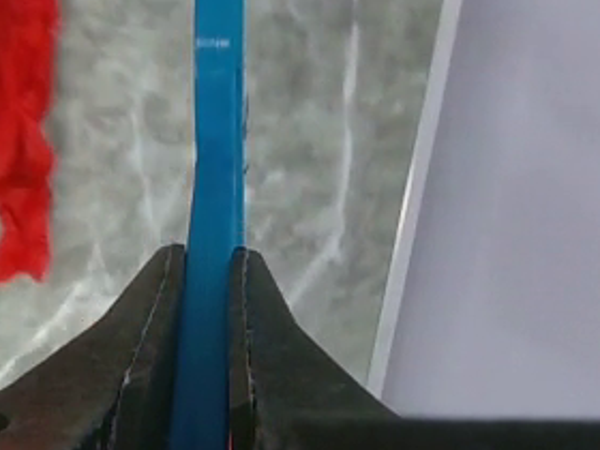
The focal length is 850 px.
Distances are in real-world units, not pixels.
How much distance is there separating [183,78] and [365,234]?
4.48 inches

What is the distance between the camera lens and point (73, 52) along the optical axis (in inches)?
11.29

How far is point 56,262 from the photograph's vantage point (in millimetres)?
312

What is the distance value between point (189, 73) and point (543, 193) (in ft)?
0.513

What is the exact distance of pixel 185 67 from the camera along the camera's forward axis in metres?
0.309

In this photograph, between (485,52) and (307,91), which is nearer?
(307,91)

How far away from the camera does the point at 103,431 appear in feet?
0.228

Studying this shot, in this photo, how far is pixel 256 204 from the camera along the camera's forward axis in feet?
1.128

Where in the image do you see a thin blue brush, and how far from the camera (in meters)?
(217, 39), 0.155 meters

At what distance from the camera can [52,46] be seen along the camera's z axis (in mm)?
274

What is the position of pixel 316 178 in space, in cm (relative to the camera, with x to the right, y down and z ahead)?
(0.6, -2.0, 35.4)

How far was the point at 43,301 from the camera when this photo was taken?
0.315 m

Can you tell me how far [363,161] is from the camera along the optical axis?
1.187 ft

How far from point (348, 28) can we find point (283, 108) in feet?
0.135

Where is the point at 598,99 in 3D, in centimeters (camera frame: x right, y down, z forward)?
(11.5, -4.9, 33.3)

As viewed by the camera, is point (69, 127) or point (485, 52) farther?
point (485, 52)

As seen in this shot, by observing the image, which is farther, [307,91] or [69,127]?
[307,91]
